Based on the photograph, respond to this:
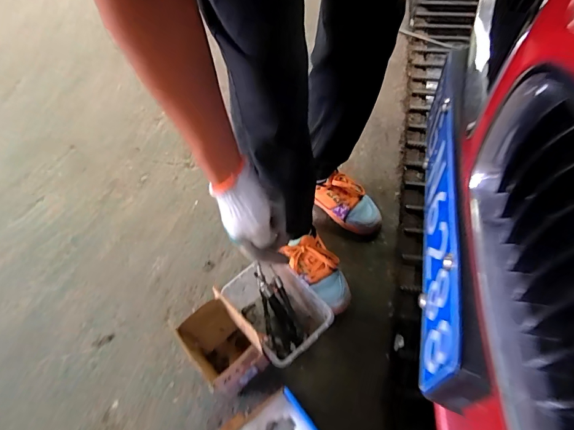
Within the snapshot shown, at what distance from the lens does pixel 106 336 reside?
86.7 centimetres

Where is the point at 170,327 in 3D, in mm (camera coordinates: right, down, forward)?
(-267, 258, 870)

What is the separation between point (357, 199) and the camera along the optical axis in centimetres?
92.5

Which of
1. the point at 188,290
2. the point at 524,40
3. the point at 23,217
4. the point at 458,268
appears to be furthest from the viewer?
the point at 23,217

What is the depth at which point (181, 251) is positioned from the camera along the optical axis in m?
0.959

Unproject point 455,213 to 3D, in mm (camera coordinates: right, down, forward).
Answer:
(172, -2, 388)

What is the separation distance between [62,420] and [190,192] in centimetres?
58.5

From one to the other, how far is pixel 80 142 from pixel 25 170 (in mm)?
170

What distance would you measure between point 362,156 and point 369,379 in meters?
0.584

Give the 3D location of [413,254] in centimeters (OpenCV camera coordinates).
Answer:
(31.1, 9.8, 93.5)

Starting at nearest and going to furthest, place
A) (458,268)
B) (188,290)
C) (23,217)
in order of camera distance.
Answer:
(458,268)
(188,290)
(23,217)

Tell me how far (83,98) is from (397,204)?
1.048 meters

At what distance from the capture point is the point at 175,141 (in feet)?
3.756

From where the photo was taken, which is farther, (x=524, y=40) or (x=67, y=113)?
(x=67, y=113)

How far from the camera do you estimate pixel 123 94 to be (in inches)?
49.28

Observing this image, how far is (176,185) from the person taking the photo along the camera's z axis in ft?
3.481

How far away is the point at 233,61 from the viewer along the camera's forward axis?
0.493m

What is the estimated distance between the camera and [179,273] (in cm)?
93.2

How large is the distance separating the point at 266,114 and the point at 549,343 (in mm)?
401

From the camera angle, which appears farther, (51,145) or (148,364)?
(51,145)

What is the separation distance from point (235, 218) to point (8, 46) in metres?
1.430

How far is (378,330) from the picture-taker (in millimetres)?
837
